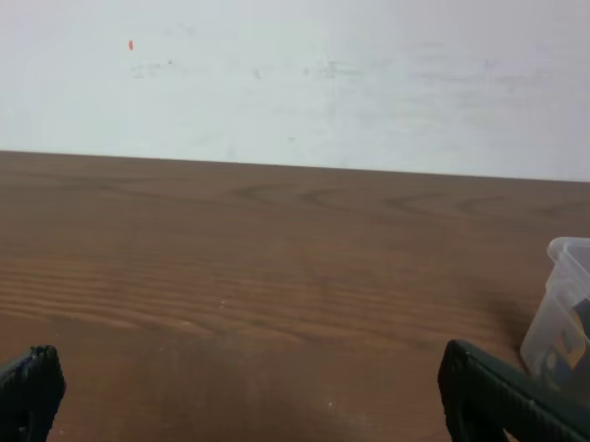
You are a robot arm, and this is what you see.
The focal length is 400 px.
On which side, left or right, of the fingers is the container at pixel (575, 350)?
Right
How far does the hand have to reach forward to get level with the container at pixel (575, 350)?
About 11.6 centimeters
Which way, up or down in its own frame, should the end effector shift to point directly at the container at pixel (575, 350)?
Down
